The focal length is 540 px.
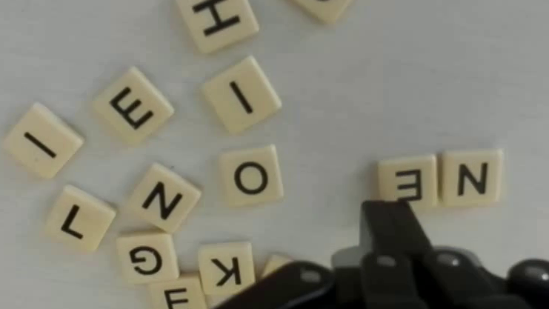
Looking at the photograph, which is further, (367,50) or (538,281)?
(367,50)

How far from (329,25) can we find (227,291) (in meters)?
0.099

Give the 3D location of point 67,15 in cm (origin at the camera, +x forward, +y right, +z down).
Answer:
(16.0, -6.0, -4.0)

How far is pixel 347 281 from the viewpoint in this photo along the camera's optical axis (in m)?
0.127

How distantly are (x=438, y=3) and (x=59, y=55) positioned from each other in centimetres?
11.3

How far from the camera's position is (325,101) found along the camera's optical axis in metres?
0.169

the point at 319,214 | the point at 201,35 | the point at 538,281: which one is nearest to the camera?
the point at 538,281

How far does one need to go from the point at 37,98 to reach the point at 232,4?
0.067 meters

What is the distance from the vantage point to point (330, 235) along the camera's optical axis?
0.613 ft

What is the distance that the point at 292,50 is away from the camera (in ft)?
0.535

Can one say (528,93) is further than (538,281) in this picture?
Yes

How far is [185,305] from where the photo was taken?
0.195 meters

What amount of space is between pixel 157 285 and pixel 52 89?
0.075m

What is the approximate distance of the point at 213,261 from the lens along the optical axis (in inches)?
7.44

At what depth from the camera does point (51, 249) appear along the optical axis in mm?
190

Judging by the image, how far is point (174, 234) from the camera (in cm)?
18.8

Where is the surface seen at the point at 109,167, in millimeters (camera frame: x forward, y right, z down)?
(178, -53, 4)

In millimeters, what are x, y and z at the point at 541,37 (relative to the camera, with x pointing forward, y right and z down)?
(161, 80, -35)

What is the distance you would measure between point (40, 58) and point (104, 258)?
7.1 centimetres

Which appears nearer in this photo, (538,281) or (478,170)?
(538,281)

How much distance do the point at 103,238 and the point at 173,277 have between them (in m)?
0.028

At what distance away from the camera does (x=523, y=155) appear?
0.175 m

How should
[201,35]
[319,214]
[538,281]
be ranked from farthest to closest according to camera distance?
[319,214], [201,35], [538,281]
